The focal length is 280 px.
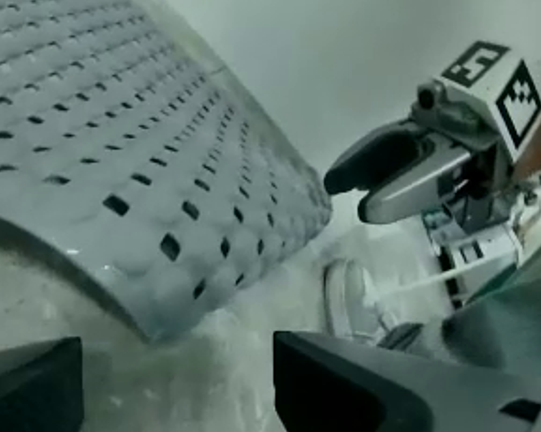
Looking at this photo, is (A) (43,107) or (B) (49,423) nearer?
(B) (49,423)

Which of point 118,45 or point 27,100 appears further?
point 118,45

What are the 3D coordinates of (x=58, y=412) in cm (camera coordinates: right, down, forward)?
(-5.2, 5.5, 5.3)

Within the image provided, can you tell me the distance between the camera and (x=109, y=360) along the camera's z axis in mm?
127

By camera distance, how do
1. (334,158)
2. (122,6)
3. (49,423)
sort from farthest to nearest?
1. (334,158)
2. (122,6)
3. (49,423)

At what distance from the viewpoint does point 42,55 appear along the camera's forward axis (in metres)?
0.145

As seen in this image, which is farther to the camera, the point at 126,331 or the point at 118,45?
the point at 118,45

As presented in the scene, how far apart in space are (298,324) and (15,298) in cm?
26.1

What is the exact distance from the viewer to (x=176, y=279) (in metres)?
0.151

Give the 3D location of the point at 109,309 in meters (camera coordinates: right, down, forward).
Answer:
(-0.087, 0.055, 0.137)

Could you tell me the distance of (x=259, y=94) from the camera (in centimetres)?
46.5

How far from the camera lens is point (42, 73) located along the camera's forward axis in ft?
0.463

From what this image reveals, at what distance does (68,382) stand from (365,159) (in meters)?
0.293

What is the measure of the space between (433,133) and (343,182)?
96 millimetres

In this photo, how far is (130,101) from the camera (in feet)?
0.683

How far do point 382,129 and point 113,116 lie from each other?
0.257 m

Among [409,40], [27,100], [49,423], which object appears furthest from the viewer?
[409,40]

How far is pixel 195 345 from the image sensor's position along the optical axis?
0.181m

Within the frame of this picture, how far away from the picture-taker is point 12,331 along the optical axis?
3.52 inches

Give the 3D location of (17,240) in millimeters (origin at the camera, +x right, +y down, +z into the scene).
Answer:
(-124, 14, 104)

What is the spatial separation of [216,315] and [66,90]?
0.667 feet

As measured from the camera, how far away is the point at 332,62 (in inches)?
16.93

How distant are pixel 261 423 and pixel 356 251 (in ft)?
1.316
